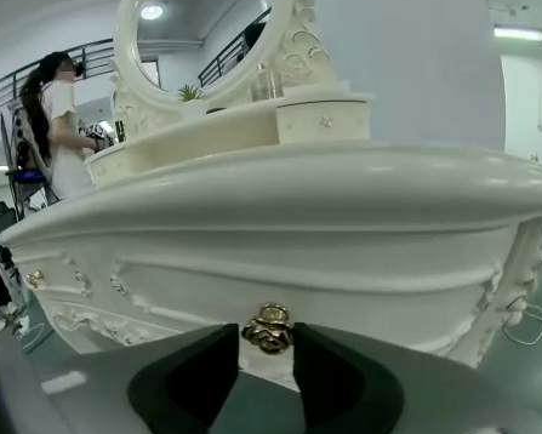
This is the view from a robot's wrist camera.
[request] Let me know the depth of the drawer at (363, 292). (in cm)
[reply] about 9.0 centimetres
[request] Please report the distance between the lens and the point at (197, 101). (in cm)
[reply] about 35.5 centimetres
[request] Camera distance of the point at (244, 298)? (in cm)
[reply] about 10.6 centimetres
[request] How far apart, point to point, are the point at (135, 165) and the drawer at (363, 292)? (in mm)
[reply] about 538 millimetres
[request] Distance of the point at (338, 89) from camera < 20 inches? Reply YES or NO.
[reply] YES
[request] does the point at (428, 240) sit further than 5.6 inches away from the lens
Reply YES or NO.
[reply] NO
